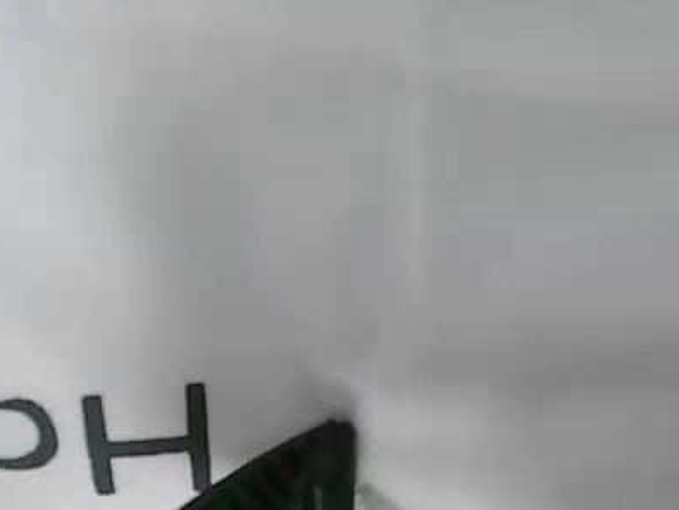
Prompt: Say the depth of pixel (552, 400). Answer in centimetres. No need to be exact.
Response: ~14 centimetres

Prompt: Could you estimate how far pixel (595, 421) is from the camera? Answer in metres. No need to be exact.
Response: ~0.14 metres

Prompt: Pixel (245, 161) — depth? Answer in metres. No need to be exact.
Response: ~0.14 metres

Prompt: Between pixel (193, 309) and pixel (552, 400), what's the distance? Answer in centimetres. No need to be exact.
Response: ~7 centimetres

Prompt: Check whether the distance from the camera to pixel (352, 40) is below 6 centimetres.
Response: No

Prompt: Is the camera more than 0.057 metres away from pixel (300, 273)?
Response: Yes

